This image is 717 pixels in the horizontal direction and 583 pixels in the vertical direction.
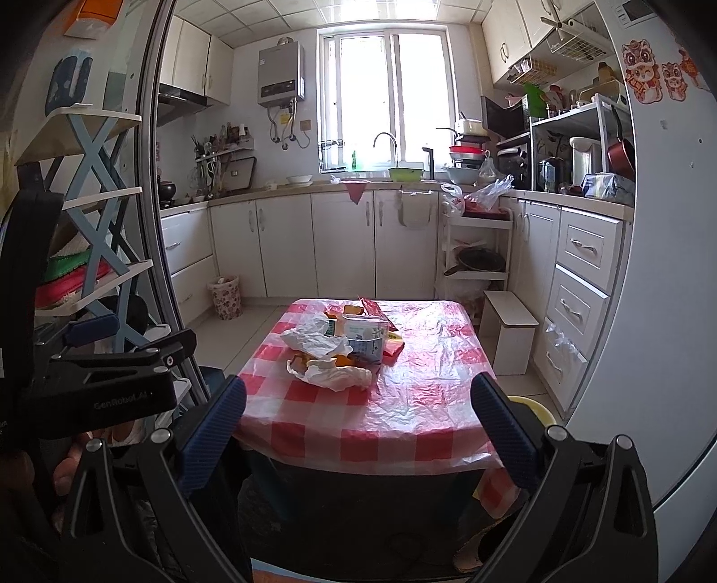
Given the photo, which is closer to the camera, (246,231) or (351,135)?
(246,231)

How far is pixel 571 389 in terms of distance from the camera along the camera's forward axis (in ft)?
2.329

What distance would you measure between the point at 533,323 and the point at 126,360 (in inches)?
48.41

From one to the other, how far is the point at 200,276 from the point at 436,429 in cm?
170.1

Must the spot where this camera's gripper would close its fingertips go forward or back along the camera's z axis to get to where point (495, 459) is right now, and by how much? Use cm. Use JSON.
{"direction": "forward", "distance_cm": 16.8}

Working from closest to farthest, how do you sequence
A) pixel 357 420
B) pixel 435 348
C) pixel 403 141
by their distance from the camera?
pixel 357 420, pixel 435 348, pixel 403 141

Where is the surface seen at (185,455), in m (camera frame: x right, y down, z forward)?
(-0.052, 0.047, 0.062)

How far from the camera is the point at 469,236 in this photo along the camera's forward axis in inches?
58.11

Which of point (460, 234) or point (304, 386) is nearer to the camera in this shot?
point (304, 386)

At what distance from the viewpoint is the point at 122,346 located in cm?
38.7

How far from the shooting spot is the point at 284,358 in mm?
556

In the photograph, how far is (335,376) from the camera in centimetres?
42.3

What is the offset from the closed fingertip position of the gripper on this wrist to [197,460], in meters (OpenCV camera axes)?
(-0.053, 0.014, -0.063)

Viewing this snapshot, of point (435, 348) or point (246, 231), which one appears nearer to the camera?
point (435, 348)

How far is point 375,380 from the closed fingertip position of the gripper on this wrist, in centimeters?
37.2

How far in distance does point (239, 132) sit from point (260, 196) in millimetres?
813

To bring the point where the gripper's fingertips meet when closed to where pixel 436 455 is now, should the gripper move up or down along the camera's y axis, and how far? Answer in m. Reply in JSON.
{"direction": "down", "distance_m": 0.185}

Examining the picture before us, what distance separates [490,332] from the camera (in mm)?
1347

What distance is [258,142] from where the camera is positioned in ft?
6.113

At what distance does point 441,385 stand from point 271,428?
0.295 metres

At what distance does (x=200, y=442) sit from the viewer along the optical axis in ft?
0.233

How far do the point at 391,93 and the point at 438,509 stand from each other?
8.159ft

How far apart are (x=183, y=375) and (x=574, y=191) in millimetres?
1550

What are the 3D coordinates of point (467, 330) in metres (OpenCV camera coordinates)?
(0.269, 0.069, 0.631)

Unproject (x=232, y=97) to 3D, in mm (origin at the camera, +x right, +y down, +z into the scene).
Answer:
(-1074, -1761, 1702)

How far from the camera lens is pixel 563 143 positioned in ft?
3.544

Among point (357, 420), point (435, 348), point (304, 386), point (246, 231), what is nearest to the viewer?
point (357, 420)
